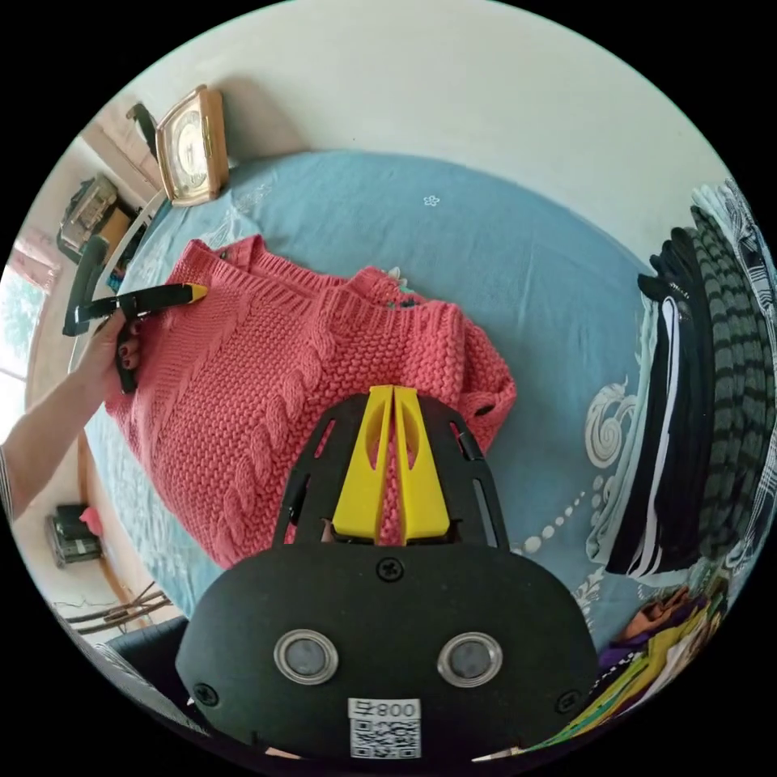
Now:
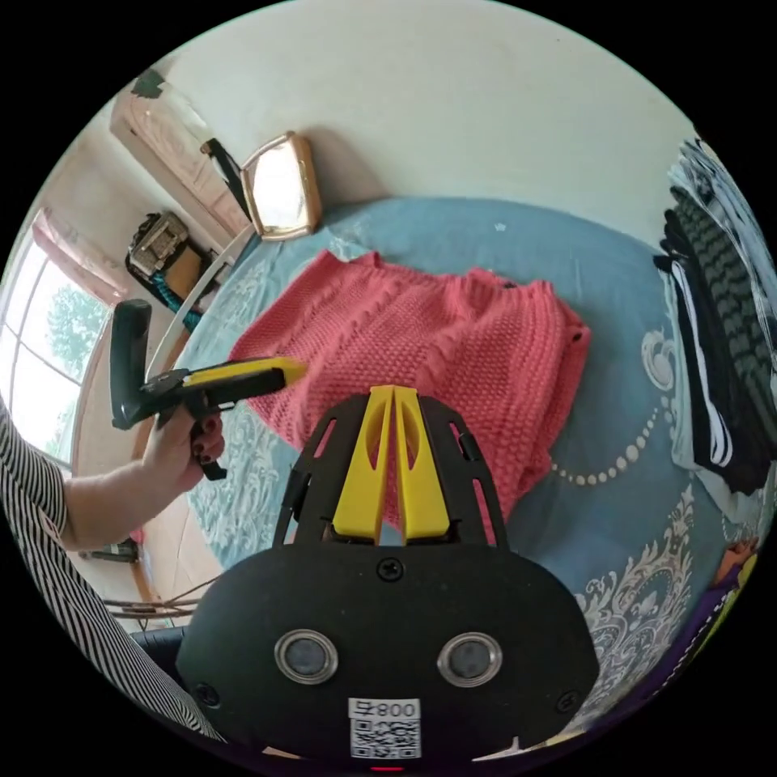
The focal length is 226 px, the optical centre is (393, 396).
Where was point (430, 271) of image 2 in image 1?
[313, 267]
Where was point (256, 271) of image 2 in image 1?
[159, 247]
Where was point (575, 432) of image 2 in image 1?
hidden
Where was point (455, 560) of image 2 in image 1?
on the gripper
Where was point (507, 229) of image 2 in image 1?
[441, 206]
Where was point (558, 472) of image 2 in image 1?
hidden
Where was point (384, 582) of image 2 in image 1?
on the gripper
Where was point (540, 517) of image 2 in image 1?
hidden
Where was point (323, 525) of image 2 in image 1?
on the gripper
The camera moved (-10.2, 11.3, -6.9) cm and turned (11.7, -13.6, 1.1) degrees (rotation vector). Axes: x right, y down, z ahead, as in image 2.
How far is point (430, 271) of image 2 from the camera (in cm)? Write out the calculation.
In image 1: (313, 267)
Lens distortion: too large to triangulate
Estimated depth ≈ 36.0 cm
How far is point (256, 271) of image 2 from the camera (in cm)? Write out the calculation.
In image 1: (159, 247)
Lens distortion: too large to triangulate
Estimated depth ≈ 64.2 cm
